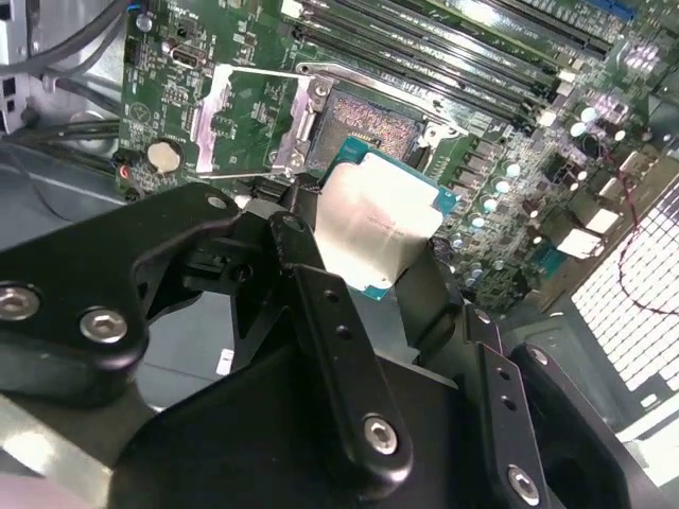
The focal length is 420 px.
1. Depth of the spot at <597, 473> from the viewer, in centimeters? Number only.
8.4
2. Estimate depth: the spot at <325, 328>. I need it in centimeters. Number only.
7.6
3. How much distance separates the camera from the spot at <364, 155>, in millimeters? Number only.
133
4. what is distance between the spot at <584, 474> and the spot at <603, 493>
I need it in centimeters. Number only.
0.5
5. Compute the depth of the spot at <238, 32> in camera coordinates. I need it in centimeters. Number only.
22.4
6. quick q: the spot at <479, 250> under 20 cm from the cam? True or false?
false
